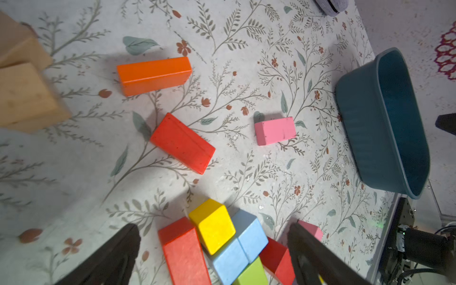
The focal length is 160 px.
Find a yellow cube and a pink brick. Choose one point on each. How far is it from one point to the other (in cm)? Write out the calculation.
Yellow cube: pixel (209, 217), depth ≈ 14.5 cm
Pink brick: pixel (274, 131), depth ≈ 21.0 cm
Offset across the image ≈ 11.3 cm
Depth offset = 21.0 - 14.5 = 6.5 cm
Straight-line distance = sqrt(offset across the image^2 + depth offset^2) = sqrt(11.3^2 + 6.5^2) = 13.0 cm
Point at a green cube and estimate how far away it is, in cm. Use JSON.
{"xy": [252, 275], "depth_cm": 15.8}
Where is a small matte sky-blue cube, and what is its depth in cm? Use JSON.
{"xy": [250, 235], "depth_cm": 16.0}
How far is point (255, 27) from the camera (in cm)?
23.3
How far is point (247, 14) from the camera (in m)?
0.227
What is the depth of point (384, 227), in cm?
34.9
